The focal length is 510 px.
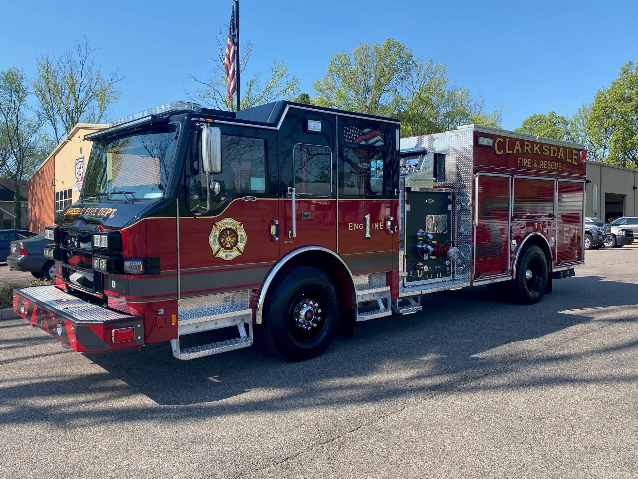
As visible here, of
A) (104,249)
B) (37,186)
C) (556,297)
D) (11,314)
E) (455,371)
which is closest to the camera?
(104,249)

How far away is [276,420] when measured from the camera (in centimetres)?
409

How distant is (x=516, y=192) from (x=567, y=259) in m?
2.34

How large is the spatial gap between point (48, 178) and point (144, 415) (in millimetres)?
29019

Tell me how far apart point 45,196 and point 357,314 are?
2943 centimetres

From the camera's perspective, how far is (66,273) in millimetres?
5563

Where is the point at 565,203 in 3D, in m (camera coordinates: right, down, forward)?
(4.65, -0.68, 9.47)

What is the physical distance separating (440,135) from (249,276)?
4.34 meters

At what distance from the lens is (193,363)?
5.66 m

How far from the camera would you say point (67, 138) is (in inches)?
927

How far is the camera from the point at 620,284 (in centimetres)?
1149

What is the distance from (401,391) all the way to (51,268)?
9.96 meters

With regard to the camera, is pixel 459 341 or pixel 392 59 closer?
pixel 459 341

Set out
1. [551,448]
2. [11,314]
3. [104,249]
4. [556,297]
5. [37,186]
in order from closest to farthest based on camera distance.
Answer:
[551,448], [104,249], [11,314], [556,297], [37,186]

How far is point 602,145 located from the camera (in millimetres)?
50943

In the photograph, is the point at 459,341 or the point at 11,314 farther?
the point at 11,314

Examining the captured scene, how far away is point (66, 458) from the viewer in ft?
11.5

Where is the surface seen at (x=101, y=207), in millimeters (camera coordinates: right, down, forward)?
(-2133, -316, 5020)

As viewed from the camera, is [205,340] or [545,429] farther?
[205,340]

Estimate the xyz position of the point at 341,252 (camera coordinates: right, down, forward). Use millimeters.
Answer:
(265, 152, 5910)

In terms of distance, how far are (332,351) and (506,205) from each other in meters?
4.01

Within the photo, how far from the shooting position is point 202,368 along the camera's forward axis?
18.0ft

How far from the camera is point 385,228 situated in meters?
6.42
